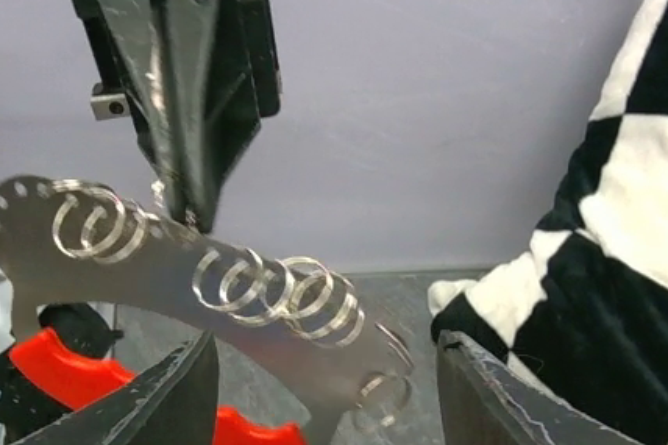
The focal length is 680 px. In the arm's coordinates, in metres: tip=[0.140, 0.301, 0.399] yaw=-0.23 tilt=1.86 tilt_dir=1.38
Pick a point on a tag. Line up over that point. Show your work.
Tag: at (245, 439)
Where the gripper would land: below the image
Error right in the image ≈ -0.017 m
Error up in the image ≈ 0.043 m
Image right, in the arm's axes = (cos(yaw), sin(yaw)) = (cos(-0.23), sin(-0.23)) = (0.974, -0.228)
Image up, in the arm's axes = (-sin(yaw), cos(yaw)) = (0.228, 0.974)
Move = error right × image right + error up × image up = -0.017 × (0.974, -0.228) + 0.043 × (0.228, 0.974) = (-0.007, 0.046) m
Target = tip + move = (0.140, 0.301) + (-0.007, 0.046) = (0.133, 0.347) m
Distance to move = √((-0.007)² + 0.046²) = 0.047 m
Already lined up (within 0.02 m)? 0.047 ≥ 0.02, so no
